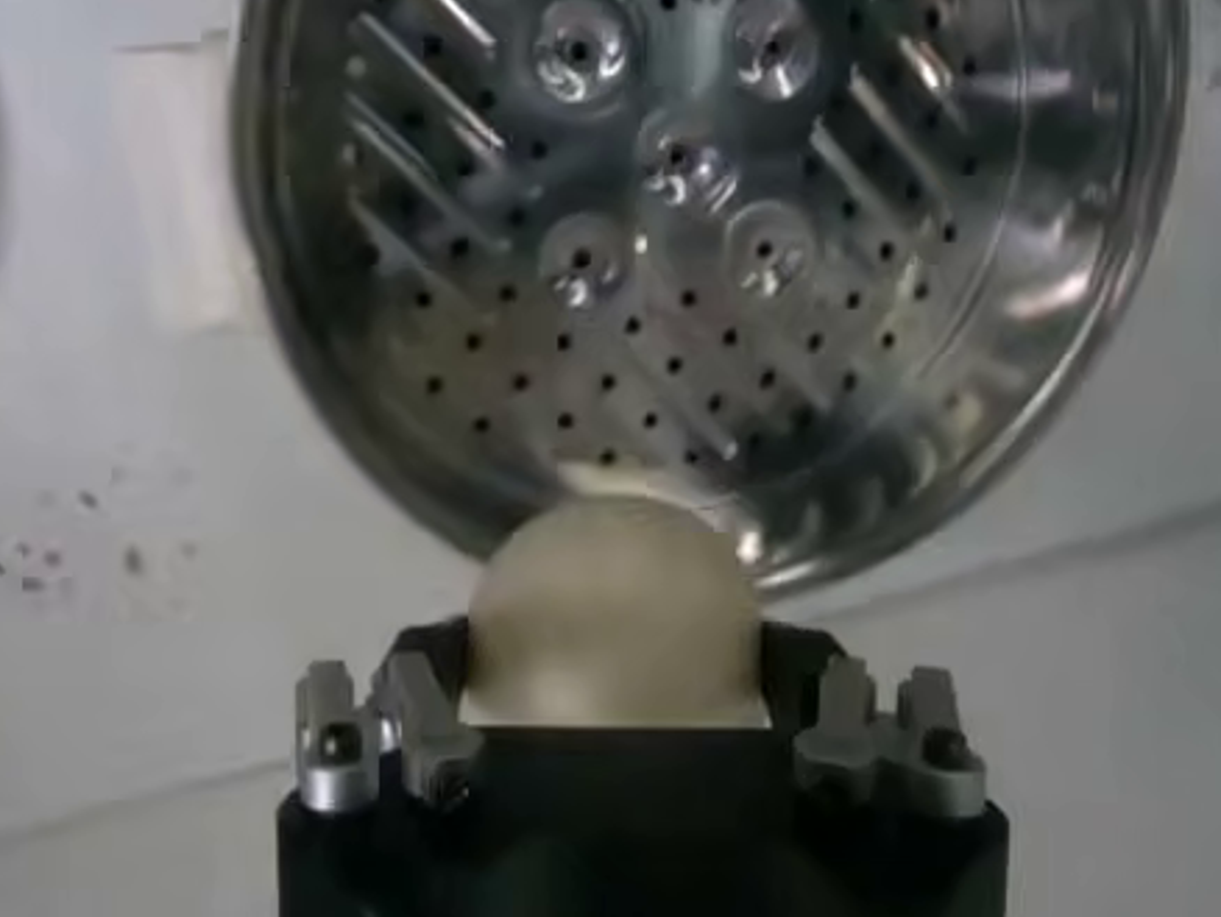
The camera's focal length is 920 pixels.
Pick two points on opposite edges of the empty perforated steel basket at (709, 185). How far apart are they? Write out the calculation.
Physical size ≈ 28.3 cm
Opposite edges: (255, 252), (1149, 252)
Size in pixels = 1149 − 255 = 894 px
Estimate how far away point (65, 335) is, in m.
0.458
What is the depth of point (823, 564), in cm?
32.1
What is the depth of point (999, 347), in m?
0.339
